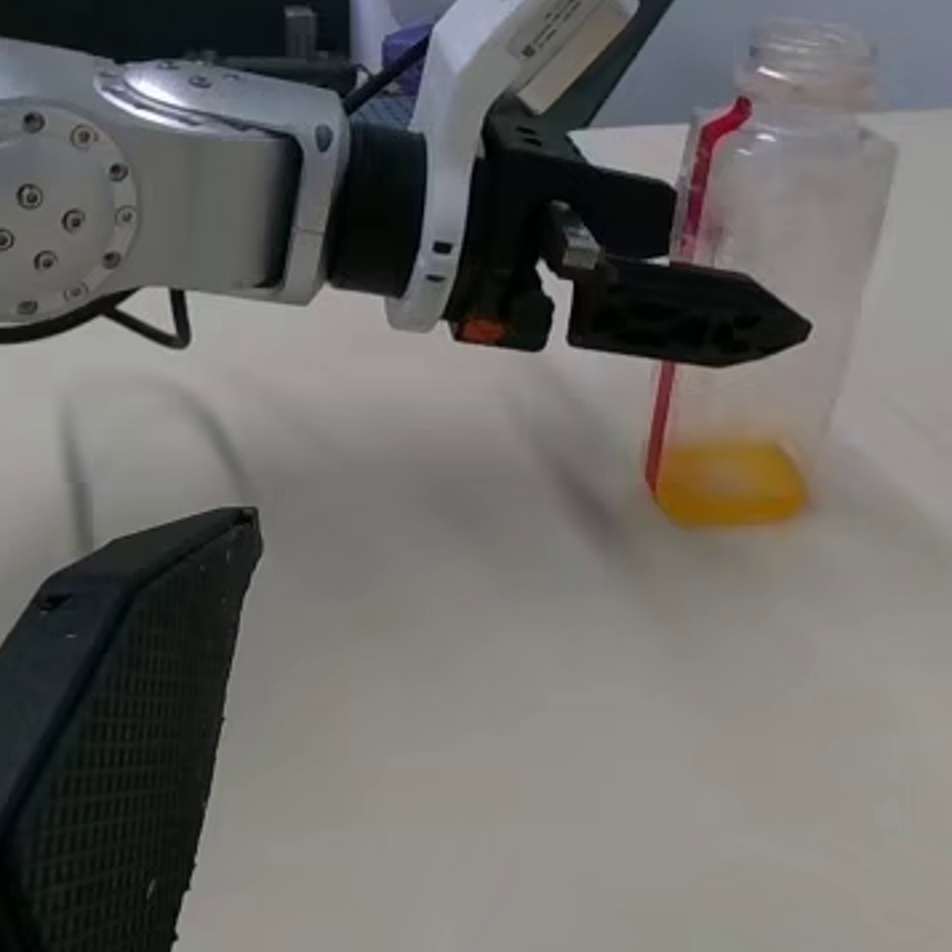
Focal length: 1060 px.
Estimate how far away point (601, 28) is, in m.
0.293
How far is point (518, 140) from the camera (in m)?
0.306
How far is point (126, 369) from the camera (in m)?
0.421
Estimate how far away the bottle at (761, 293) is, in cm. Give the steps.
Real size: about 16.4 cm
Opposite edges: (712, 525), (819, 24)
Size in the image = sqrt((819 - 712)^2 + (525 - 24)^2) = 512 px
Depth = focal length * real size / size in the image = 1060 * 16.4 / 512 = 34.0 cm
